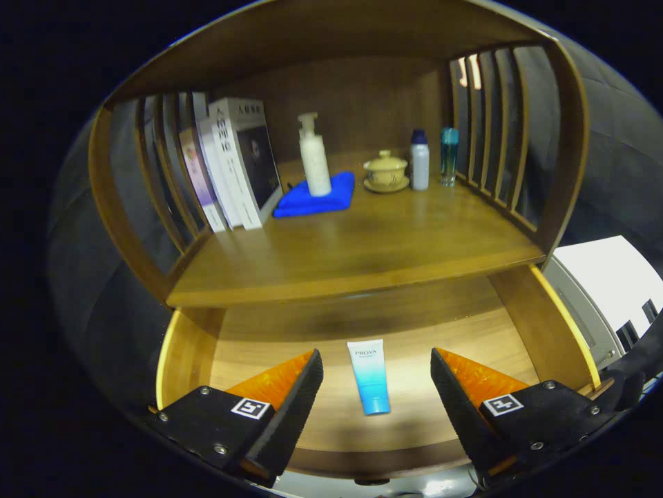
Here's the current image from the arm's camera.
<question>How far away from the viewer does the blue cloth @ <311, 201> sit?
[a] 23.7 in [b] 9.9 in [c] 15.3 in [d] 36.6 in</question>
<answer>c</answer>
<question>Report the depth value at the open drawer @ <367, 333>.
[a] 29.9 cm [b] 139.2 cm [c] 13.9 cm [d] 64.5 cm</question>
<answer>a</answer>
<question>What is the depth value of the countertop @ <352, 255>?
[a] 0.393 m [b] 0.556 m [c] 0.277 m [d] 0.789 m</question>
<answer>c</answer>
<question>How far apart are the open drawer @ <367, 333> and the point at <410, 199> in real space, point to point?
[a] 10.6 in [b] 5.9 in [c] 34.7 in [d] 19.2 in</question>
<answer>a</answer>
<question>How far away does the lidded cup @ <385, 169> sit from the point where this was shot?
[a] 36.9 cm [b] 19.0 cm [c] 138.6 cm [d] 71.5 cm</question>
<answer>a</answer>
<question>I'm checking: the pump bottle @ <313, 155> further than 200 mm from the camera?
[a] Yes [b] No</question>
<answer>a</answer>
